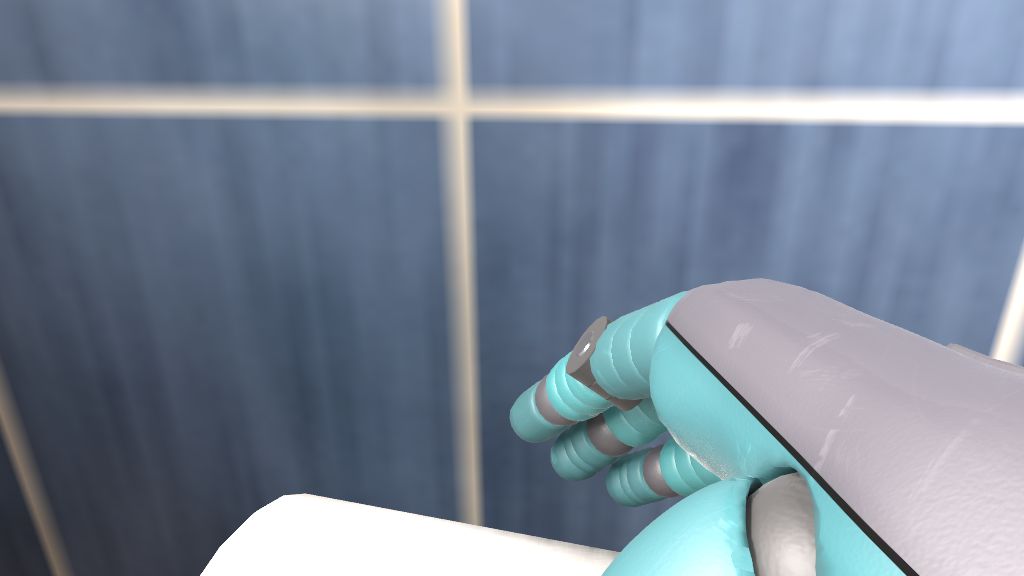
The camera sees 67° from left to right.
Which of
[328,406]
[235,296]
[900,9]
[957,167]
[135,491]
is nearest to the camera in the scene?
[900,9]

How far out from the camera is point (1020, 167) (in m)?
0.343

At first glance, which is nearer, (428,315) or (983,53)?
(983,53)

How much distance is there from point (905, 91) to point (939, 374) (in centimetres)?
30.0

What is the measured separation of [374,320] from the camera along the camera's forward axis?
15.75 inches

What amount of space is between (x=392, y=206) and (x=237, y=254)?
8.5cm

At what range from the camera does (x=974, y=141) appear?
34.0cm

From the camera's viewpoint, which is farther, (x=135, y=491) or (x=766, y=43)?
(x=135, y=491)

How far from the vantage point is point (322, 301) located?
0.397m

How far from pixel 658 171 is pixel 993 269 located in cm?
16.6

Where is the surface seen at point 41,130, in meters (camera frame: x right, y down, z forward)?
(-0.223, -0.075, 0.367)

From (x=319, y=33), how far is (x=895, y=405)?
1.037 feet

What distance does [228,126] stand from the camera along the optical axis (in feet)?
1.182

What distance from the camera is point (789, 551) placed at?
0.075 metres

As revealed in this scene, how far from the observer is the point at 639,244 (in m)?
0.372

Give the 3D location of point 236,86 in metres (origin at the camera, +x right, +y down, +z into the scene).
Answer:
(-0.125, -0.091, 0.352)

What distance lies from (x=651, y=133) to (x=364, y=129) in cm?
13.1

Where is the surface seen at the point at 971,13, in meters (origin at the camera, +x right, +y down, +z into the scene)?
(0.188, -0.112, 0.318)

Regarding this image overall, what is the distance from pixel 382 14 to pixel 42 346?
10.41 inches

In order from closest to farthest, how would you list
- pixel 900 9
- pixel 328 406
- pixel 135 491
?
pixel 900 9, pixel 328 406, pixel 135 491

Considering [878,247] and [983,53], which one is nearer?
[983,53]

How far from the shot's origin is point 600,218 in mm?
367

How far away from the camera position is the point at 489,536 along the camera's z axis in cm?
18.1
